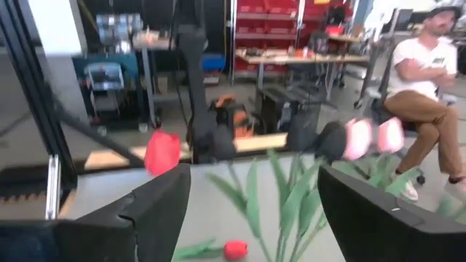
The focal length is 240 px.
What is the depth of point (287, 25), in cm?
409.7
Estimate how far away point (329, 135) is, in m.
0.258
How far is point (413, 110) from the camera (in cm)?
167.4
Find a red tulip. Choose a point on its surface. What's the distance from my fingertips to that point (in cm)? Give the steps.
Where the fingertips would meet: pixel (256, 172), depth ≈ 10.9 cm
Red tulip: pixel (235, 248), depth ≈ 45.4 cm
Forward = object depth - fingertip depth = 45.4 - 10.9 = 34.5 cm
Right of the fingertips ≈ -0.8 cm
Down from the fingertips ≈ 20.7 cm
Total distance = sqrt(forward^2 + right^2 + down^2) = sqrt(34.5^2 + (-0.8)^2 + 20.7^2) = 40.2 cm
